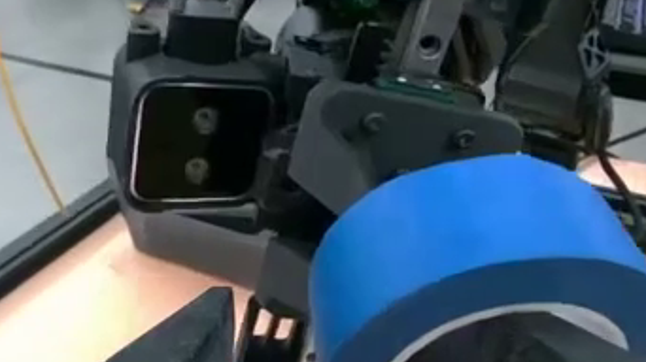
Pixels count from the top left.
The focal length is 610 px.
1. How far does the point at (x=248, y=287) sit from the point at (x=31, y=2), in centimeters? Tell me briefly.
Roughly 461.2 centimeters in a straight line.
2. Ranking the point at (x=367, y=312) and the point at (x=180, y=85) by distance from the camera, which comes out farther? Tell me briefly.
the point at (x=180, y=85)
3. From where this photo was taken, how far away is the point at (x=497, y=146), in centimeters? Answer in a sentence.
It's about 16.7 centimeters away.
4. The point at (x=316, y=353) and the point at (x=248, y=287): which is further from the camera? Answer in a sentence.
The point at (x=248, y=287), it's more distant.
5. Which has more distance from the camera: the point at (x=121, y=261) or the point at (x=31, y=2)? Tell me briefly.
The point at (x=31, y=2), by depth.
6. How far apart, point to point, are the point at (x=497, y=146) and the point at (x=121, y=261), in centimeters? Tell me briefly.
43.0 centimeters or so.
